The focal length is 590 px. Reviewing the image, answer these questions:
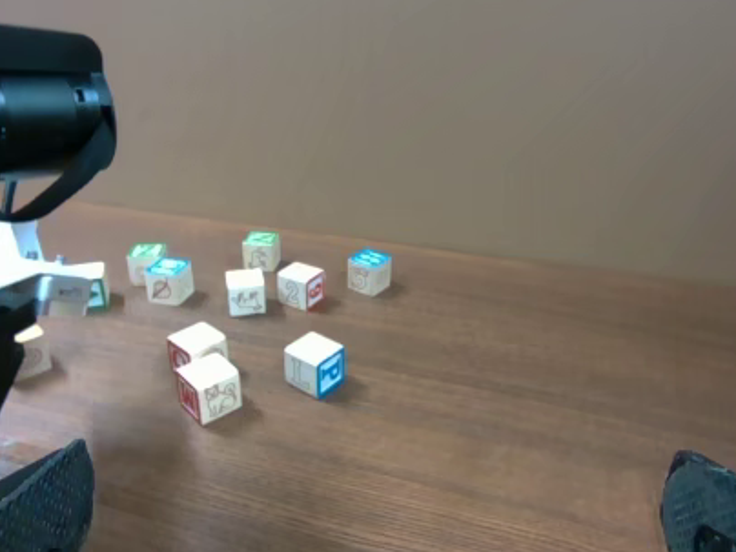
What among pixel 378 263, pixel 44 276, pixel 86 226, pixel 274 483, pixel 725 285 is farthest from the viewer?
pixel 86 226

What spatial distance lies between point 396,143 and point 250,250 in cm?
18.4

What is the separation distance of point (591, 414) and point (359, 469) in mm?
163

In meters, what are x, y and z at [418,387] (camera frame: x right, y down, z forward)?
(0.036, 0.078, 0.418)

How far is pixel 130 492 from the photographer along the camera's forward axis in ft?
1.078

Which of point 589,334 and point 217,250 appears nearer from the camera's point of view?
point 589,334

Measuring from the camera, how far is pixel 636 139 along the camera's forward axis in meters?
0.540

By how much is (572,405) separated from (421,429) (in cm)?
10.9

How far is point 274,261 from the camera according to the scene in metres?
0.575

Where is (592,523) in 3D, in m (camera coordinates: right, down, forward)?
(0.121, 0.133, 0.316)

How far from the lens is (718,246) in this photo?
56.2cm

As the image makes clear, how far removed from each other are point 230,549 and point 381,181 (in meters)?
0.415

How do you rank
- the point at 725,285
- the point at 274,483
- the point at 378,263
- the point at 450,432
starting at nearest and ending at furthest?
the point at 274,483 → the point at 450,432 → the point at 378,263 → the point at 725,285

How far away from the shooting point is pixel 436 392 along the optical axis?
41.4cm

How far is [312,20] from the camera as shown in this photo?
22.62 inches

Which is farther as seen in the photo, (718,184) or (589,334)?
(718,184)

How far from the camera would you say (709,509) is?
8.2 cm

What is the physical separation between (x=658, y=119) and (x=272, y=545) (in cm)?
47.7

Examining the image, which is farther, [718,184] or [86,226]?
[86,226]

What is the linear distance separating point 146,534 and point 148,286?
0.836 feet

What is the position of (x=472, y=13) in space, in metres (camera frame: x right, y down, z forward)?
(0.096, -0.241, 0.533)

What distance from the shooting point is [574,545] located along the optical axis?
11.91 inches

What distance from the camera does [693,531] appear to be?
86mm
